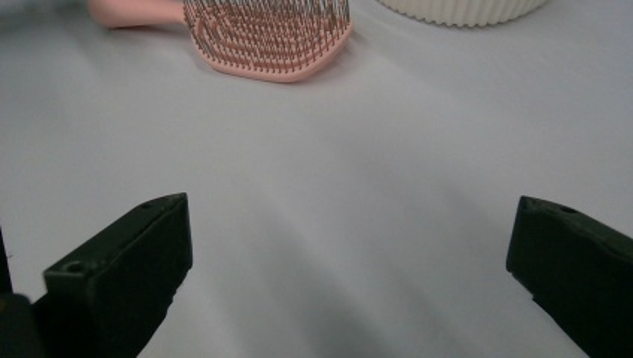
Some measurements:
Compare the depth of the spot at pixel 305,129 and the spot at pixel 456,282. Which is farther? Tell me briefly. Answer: The spot at pixel 305,129, I'd say.
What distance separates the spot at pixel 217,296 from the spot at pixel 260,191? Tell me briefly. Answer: That's roughly 5.4 cm.
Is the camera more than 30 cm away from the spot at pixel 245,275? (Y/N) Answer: N
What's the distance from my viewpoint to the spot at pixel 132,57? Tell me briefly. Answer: I'd say 25.4 cm.
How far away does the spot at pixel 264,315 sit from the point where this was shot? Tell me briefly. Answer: About 13.4 cm.
